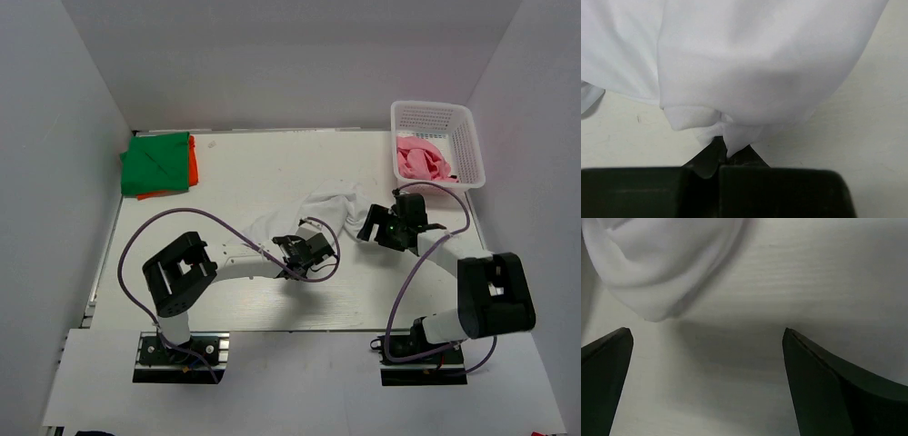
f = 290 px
teleop check: sideways distance from claw to the shirt at x=653, y=247, in centimetres? left 2.3
